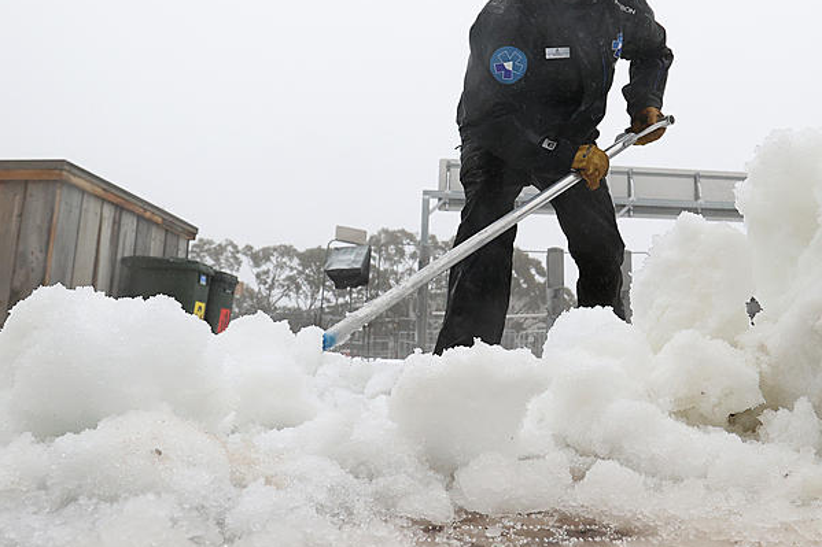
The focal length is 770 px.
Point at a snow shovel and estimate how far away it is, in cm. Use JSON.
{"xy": [468, 247], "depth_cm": 250.0}
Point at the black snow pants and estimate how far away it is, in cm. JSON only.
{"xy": [496, 257], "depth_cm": 279.9}
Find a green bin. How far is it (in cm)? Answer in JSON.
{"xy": [168, 280], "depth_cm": 450.1}
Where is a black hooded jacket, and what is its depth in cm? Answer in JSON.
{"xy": [555, 67], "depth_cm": 280.4}
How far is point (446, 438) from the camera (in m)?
1.26
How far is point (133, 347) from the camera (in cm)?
122.8
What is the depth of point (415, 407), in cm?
127.0
